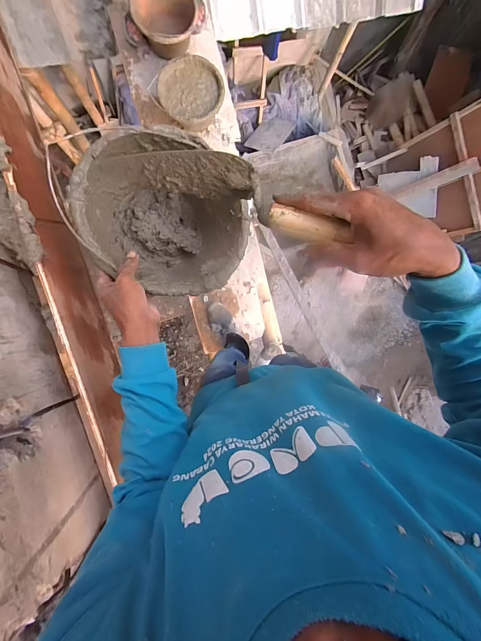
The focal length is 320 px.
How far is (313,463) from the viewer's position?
253 millimetres

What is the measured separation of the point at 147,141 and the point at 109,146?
0.181ft

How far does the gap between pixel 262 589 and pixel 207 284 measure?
37.4 cm

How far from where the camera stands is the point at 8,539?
0.363m

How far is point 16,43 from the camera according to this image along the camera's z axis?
153.9 cm

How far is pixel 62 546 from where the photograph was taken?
436 mm

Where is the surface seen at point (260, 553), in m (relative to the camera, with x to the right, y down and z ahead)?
(0.012, 0.145, 0.196)

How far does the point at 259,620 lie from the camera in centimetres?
16.2

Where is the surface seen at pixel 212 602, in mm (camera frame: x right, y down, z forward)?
(-16, 163, 183)

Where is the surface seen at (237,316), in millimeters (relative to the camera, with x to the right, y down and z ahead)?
(-13, -17, 1368)

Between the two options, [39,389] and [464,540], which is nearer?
[464,540]

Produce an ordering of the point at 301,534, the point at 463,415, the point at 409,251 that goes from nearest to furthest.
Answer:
the point at 301,534, the point at 409,251, the point at 463,415

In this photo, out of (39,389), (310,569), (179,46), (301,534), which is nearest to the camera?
(310,569)

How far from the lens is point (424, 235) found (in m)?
0.268

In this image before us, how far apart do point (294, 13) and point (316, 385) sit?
81.78 inches

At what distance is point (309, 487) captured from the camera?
22.9cm

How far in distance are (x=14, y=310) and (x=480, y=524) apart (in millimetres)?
602

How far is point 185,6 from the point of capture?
1.131 m

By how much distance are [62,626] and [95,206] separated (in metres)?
0.462

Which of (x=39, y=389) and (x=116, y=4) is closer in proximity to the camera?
(x=39, y=389)

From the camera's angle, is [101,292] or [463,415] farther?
[101,292]

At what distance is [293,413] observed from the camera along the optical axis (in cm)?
33.6

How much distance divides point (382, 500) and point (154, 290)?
14.55 inches
